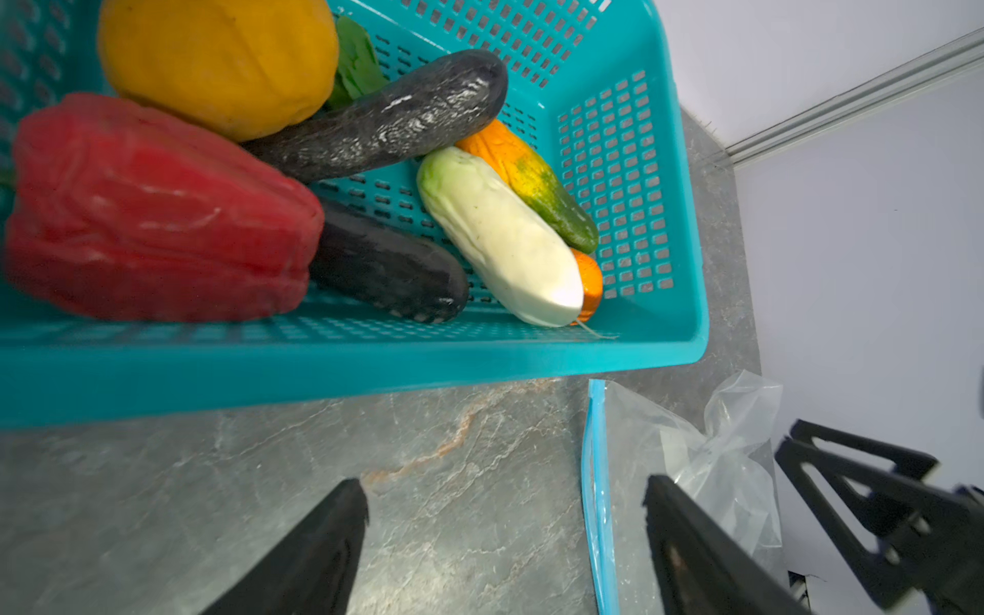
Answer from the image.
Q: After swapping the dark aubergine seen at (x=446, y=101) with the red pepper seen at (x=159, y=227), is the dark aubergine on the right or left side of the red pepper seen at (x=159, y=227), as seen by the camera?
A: left
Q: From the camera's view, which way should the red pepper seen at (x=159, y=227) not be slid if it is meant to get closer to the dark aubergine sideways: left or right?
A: left
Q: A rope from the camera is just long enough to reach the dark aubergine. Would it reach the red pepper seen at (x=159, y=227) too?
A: yes
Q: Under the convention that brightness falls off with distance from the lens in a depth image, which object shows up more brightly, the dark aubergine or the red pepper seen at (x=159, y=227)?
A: the red pepper
